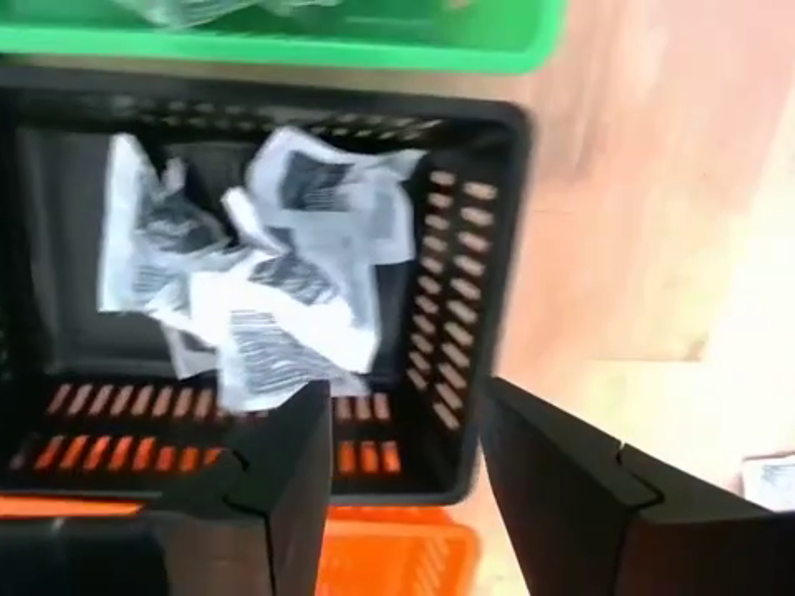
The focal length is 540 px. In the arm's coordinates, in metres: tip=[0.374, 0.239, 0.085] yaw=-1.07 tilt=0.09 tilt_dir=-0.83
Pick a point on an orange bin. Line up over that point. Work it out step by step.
Orange bin: pixel (401, 552)
Going straight down, the gripper lands at: (371, 311)
Error right in the picture ≈ 0.009 m
Error up in the picture ≈ -0.079 m
Picture right, in the arm's axes = (cos(yaw), sin(yaw)) = (cos(-1.07), sin(-1.07)) = (0.480, -0.877)
Picture up, in the arm's axes = (-sin(yaw), cos(yaw)) = (0.877, 0.480)
Move = error right · picture right + error up · picture up = 0.009 · (0.480, -0.877) + (-0.079) · (0.877, 0.480) = (-0.065, -0.046) m
Goal = tip + move = (0.374, 0.239) + (-0.065, -0.046) = (0.309, 0.193) m
Length of the move = √((-0.065)² + (-0.046)²) = 0.080 m
Lined up to begin with (within 0.02 m)? 0.080 ≥ 0.02, so no
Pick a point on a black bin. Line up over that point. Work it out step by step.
Black bin: pixel (43, 411)
Going straight down, the gripper lands at: (371, 311)
Error right in the picture ≈ -0.103 m
Error up in the picture ≈ -0.032 m
Picture right, in the arm's axes = (cos(yaw), sin(yaw)) = (cos(-1.07), sin(-1.07)) = (0.480, -0.877)
Picture up, in the arm's axes = (-sin(yaw), cos(yaw)) = (0.877, 0.480)
Move = error right · picture right + error up · picture up = -0.103 · (0.480, -0.877) + (-0.032) · (0.877, 0.480) = (-0.078, 0.075) m
Goal = tip + move = (0.374, 0.239) + (-0.078, 0.075) = (0.296, 0.314) m
Length of the move = √((-0.078)² + 0.075²) = 0.108 m
Lined up to begin with (within 0.02 m)? 0.108 ≥ 0.02, so no
